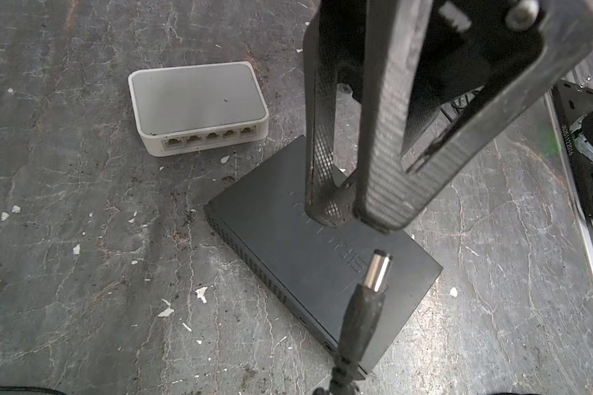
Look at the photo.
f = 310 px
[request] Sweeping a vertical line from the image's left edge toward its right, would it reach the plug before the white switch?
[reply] no
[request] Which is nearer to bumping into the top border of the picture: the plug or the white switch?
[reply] the white switch
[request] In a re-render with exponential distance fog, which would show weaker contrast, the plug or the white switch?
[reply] the white switch
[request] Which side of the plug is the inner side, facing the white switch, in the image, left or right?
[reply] left
